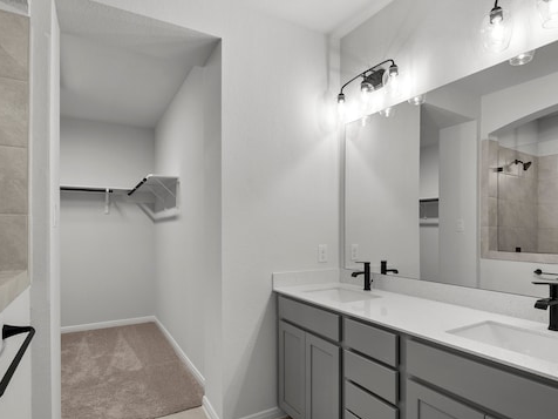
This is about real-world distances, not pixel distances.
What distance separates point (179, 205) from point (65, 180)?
172cm

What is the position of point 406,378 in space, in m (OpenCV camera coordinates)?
(0.51, 0.68, 1.42)

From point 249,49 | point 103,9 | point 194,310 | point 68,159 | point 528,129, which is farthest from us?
point 68,159

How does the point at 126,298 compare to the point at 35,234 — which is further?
the point at 126,298

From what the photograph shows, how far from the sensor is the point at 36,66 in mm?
1839

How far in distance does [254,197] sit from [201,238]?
754 millimetres

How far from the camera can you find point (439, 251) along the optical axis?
1.98 meters

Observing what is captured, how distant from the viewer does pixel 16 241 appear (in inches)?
63.0

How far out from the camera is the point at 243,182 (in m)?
2.36

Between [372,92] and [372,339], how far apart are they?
1.60 meters

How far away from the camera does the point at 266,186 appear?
244 cm

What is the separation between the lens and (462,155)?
190 centimetres

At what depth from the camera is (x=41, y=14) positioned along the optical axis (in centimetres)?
187

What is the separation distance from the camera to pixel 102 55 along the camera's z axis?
2973 mm

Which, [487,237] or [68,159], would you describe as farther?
[68,159]

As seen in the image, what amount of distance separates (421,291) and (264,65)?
5.68ft

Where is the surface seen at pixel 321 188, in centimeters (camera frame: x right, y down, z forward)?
(31, -15, 264)

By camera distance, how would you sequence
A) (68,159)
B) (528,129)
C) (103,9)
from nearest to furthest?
(528,129) → (103,9) → (68,159)

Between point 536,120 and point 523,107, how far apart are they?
0.09 metres

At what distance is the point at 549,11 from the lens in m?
1.45

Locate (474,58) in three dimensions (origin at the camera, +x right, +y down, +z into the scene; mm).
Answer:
(978, -754, 1805)

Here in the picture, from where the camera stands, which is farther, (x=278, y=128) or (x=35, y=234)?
(x=278, y=128)

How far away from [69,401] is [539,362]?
293 cm
